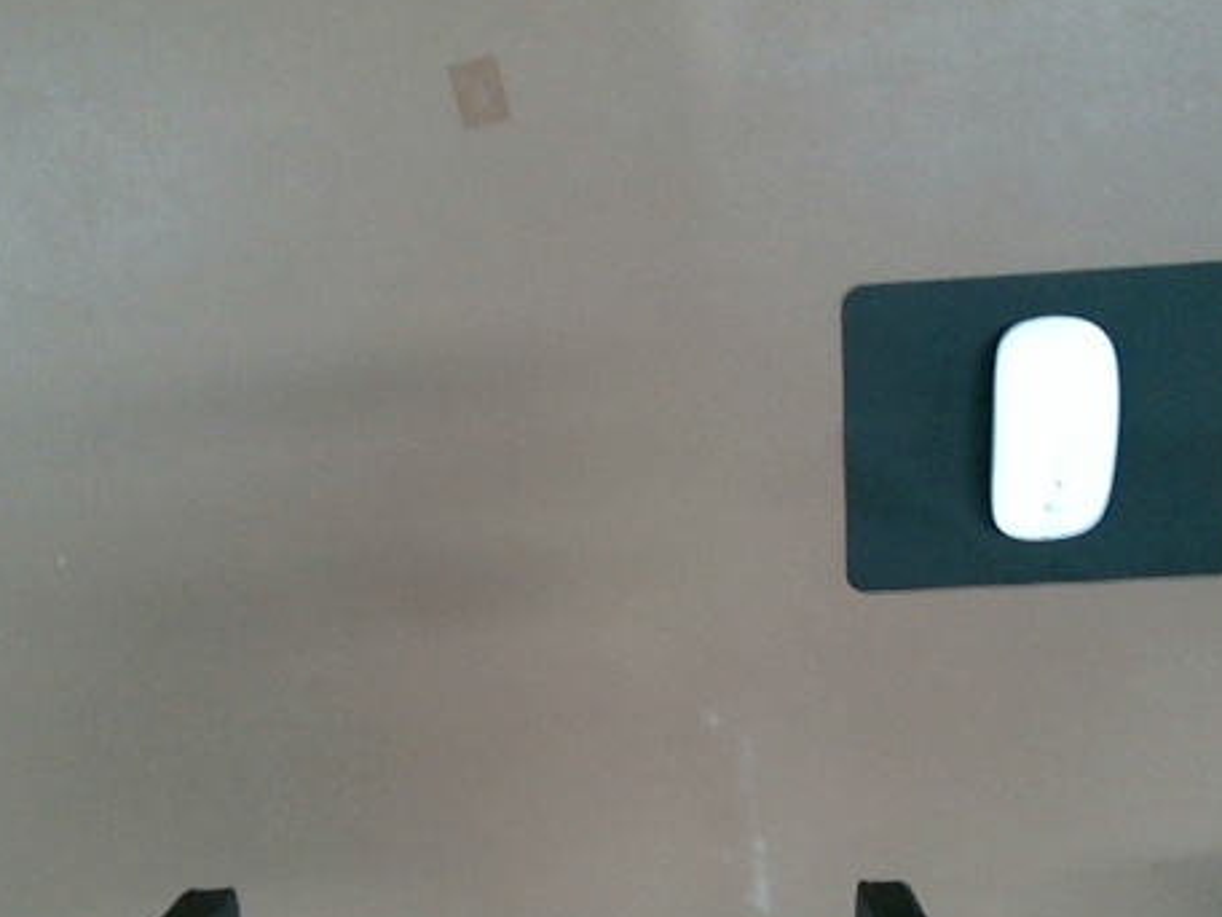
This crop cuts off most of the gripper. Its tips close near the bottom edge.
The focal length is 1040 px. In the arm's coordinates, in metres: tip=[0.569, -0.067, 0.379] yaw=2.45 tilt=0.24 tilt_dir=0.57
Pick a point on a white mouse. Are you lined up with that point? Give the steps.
White mouse: pixel (1054, 376)
Spot straight below the gripper: (654, 397)
Gap right in the image: about 0.198 m
Gap up in the image: about 0.011 m
Image right, in the arm's axes = (cos(yaw), sin(yaw)) = (cos(2.45), sin(2.45)) = (-0.770, 0.638)
Image up, in the arm's axes = (-sin(yaw), cos(yaw)) = (-0.638, -0.770)
Move = gap right * image right + gap up * image up = 0.198 * (-0.770, 0.638) + 0.011 * (-0.638, -0.770) = (-0.159, 0.118) m
Target = tip + move = (0.569, -0.067) + (-0.159, 0.118) = (0.410, 0.051) m
Length of the move = sqrt((-0.159)^2 + 0.118^2) = 0.198 m
Lined up (within 0.02 m)? 0.198 >= 0.02, so no
